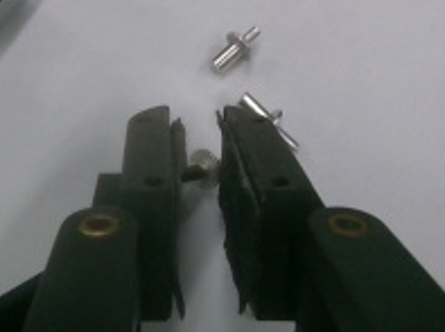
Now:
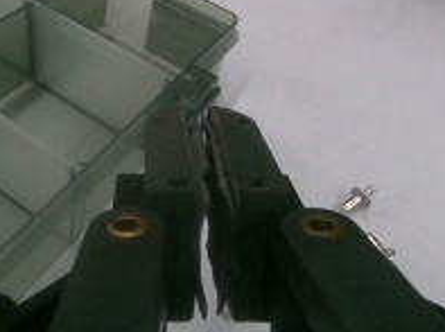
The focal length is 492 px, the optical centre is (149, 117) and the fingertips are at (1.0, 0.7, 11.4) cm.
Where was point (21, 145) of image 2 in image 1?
out of view
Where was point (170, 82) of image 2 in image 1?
out of view
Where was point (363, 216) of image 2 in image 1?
[245, 73]
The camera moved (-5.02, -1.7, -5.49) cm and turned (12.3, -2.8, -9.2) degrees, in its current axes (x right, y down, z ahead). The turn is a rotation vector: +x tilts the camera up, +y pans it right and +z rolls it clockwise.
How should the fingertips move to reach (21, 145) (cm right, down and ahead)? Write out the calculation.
In image 1: out of view, so can't triangulate
Depth ≈ 14.2 cm
Right of the camera = (x - centre x) * depth / focal length = (21 - 149) * 14.2 / 492 = -3.7 cm
Down from the camera = (y - centre y) * depth / focal length = (145 - 117) * 14.2 / 492 = 0.8 cm
From the fingertips = (right, down, depth) - fingertips = (-3.7, 0.8, 14.2) - (1.0, 0.7, 11.4) = (-4.7, 0.1, 2.8) cm
Between the fingers? no
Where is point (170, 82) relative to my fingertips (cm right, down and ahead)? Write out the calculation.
In image 1: out of view, so can't triangulate
Depth ≈ 16.1 cm
Right of the camera = (x - centre x) * depth / focal length = (170 - 149) * 16.1 / 492 = 0.7 cm
Down from the camera = (y - centre y) * depth / focal length = (82 - 117) * 16.1 / 492 = -1.1 cm
From the fingertips = (right, down, depth) - fingertips = (0.7, -1.1, 16.1) - (1.0, 0.7, 11.4) = (-0.3, -1.8, 4.7) cm
Between the fingers? no
